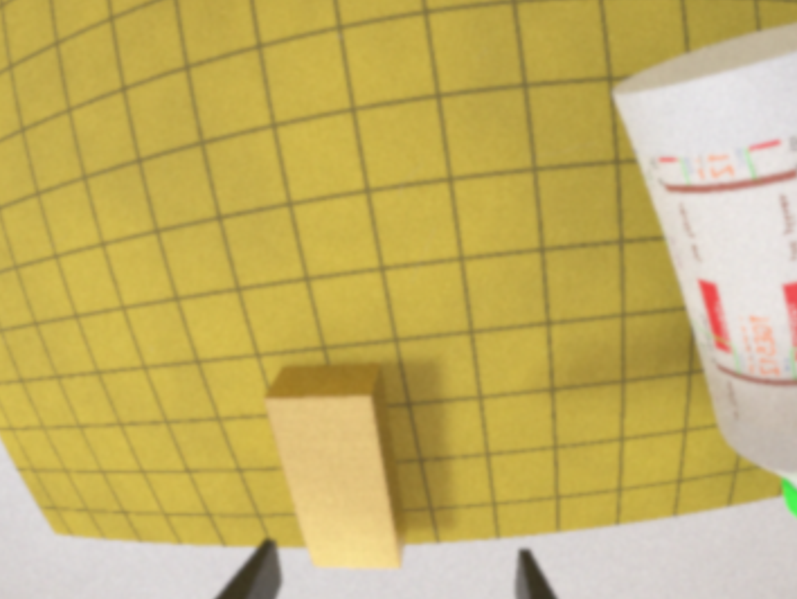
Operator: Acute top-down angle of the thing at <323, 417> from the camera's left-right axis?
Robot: 84°
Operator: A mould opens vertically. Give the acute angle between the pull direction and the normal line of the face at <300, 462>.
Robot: 0°
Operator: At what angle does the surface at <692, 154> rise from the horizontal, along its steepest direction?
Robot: 55°
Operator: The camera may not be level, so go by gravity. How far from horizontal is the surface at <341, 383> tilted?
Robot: 90°
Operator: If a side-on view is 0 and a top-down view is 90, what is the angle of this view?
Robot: 67°
